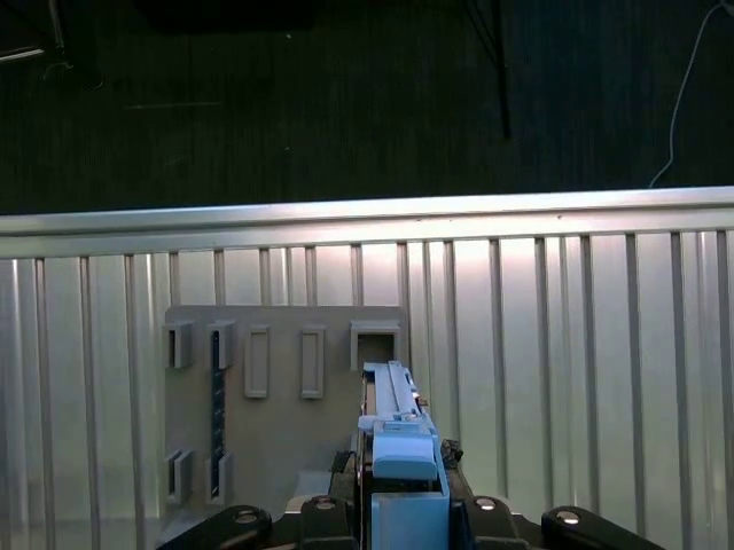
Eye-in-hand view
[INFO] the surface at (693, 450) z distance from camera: 39.2 cm
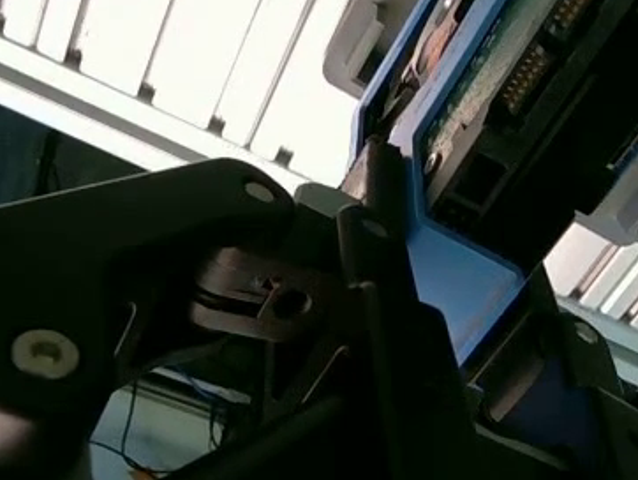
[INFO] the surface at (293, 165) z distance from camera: 39.7 cm
